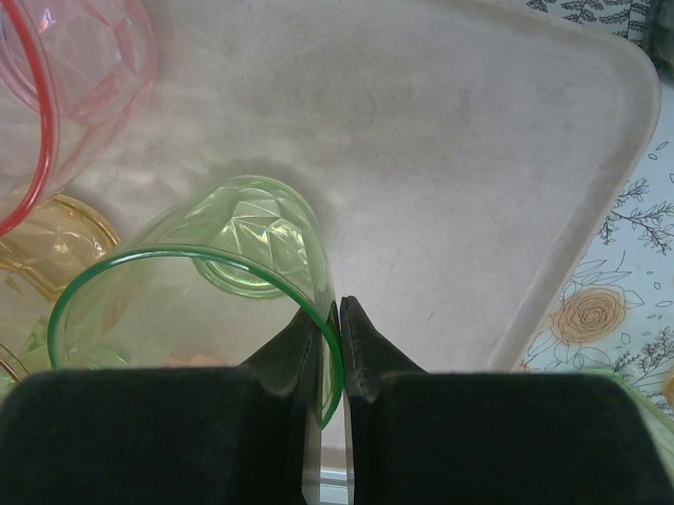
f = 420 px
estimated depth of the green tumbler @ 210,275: 19 centimetres
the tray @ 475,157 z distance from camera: 18 centimetres
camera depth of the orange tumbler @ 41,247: 19 centimetres
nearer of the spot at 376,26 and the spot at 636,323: The spot at 376,26
